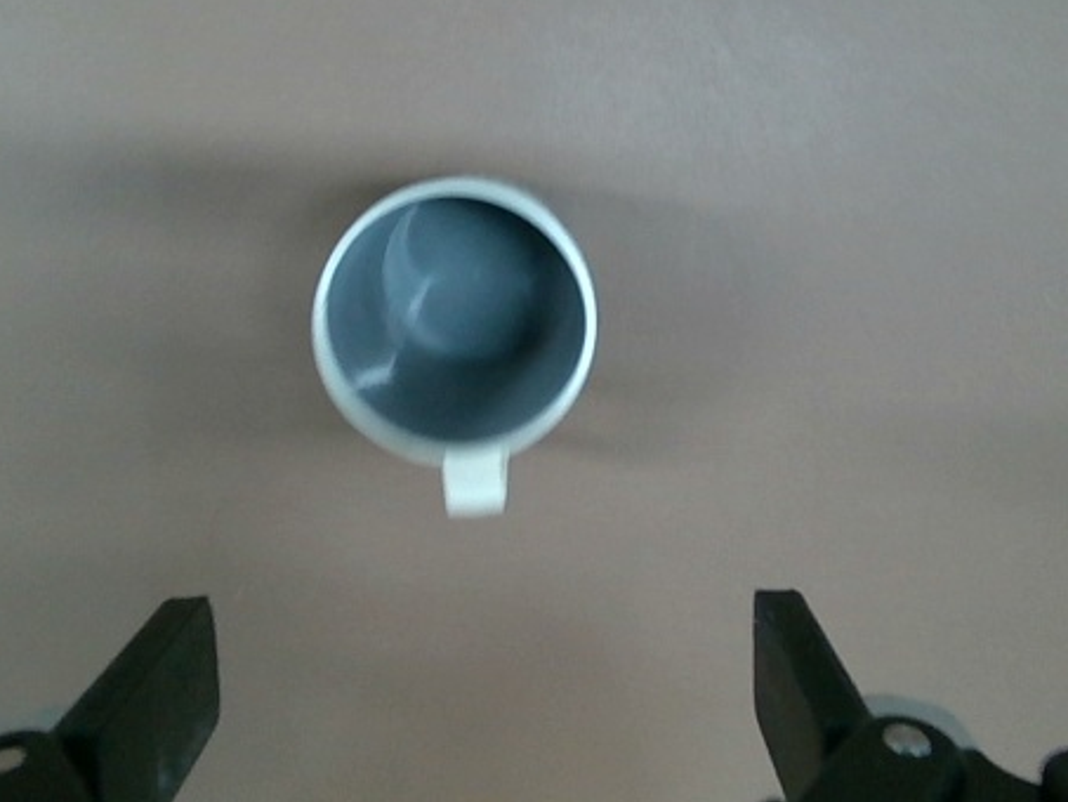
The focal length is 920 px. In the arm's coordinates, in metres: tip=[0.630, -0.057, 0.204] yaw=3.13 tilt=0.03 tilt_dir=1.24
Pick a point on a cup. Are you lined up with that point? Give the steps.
Cup: pixel (453, 298)
Spot straight below the gripper: (509, 425)
Offset right in the image ~ -0.024 m
Offset up in the image ~ 0.025 m
Image right, in the arm's axes = (cos(yaw), sin(yaw)) = (cos(3.13), sin(3.13)) = (-1.000, 0.012)
Image up, in the arm's axes = (-sin(yaw), cos(yaw)) = (-0.012, -1.000)
Move = offset right * image right + offset up * image up = -0.024 * (-1.000, 0.012) + 0.025 * (-0.012, -1.000) = (0.024, -0.025) m
Goal = tip + move = (0.630, -0.057) + (0.024, -0.025) = (0.654, -0.082) m
Length of the move = sqrt(0.024**2 + (-0.025)**2) = 0.035 m
Lined up (within 0.02 m)? 0.035 >= 0.02, so no
